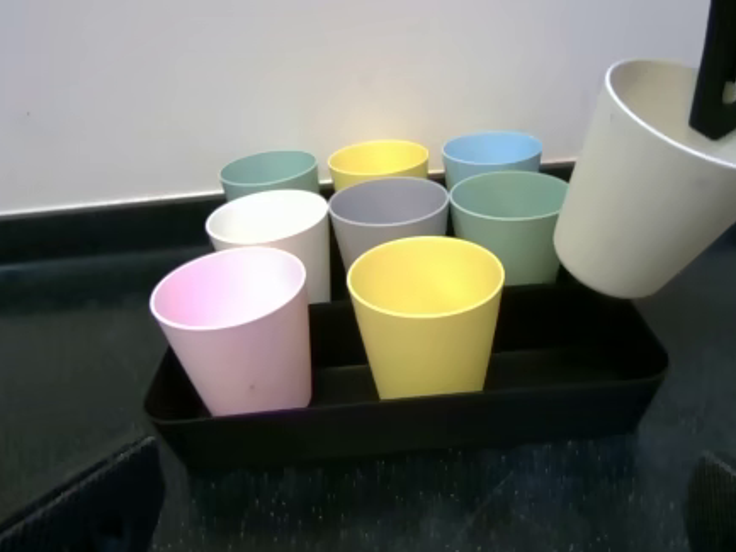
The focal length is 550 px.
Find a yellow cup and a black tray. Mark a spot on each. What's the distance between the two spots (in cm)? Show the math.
Yellow cup: at (427, 279), depth ≈ 33.2 cm
Black tray: at (578, 364), depth ≈ 36.1 cm
Offset in the image plane ≈ 11.5 cm
Depth offset = 36.1 − 33.2 = 2.9 cm
Total distance = √(offset in the image plane² + depth offset²) = √(11.5² + 2.9²) = 11.9 cm
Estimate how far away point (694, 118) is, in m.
0.234
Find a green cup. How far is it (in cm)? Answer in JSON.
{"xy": [505, 202], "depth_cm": 41.1}
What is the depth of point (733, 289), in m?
0.432
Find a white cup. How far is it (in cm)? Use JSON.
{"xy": [665, 184], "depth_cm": 22.5}
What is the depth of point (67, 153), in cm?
54.2
